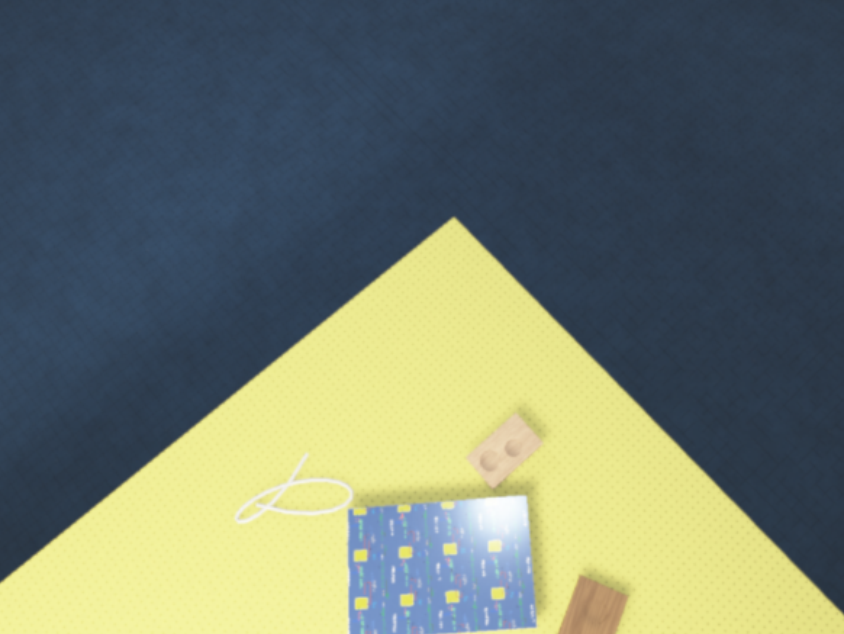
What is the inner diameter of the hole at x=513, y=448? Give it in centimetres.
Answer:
2.5 centimetres
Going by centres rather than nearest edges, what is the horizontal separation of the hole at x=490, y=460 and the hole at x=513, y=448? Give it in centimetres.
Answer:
3.8 centimetres
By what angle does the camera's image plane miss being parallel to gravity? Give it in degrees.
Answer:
70°
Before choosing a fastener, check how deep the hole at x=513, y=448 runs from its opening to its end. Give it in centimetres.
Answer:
0.7 centimetres
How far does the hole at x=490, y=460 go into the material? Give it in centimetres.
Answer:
0.7 centimetres
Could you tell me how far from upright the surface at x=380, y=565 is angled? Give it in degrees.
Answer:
90°
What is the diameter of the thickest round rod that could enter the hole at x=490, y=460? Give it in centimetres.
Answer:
2.9 centimetres
